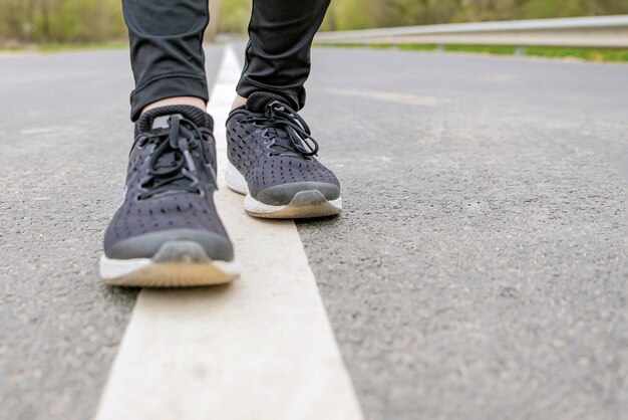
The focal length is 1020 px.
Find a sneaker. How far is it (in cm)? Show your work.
Pixel: (169, 208)
Edges: (163, 284), (181, 106)
Size in pixels = sqrt((181 - 163)**2 + (284 - 106)**2) = 179 px
Physical size ~ 14.7 cm
Depth = focal length * physical size / size in pixels = 1020 * 14.7 / 179 = 83.8 cm
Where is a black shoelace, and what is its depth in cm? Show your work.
Pixel: (175, 159)
Edges: (161, 194), (190, 121)
Size in pixels = sqrt((190 - 161)**2 + (194 - 121)**2) = 79 px
Physical size ~ 6.9 cm
Depth = focal length * physical size / size in pixels = 1020 * 6.9 / 79 = 89.1 cm
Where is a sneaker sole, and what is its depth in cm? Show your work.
Pixel: (170, 268)
Edges: (100, 270), (239, 266)
Size in pixels = sqrt((239 - 100)**2 + (270 - 266)**2) = 139 px
Physical size ~ 10.7 cm
Depth = focal length * physical size / size in pixels = 1020 * 10.7 / 139 = 78.5 cm
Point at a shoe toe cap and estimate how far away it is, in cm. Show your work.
Pixel: (172, 235)
Edges: (105, 249), (231, 243)
Size in pixels = sqrt((231 - 105)**2 + (249 - 243)**2) = 126 px
Physical size ~ 9.8 cm
Depth = focal length * physical size / size in pixels = 1020 * 9.8 / 126 = 79.3 cm
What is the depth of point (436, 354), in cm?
71.6
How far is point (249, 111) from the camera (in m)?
1.11
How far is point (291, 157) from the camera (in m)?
1.02
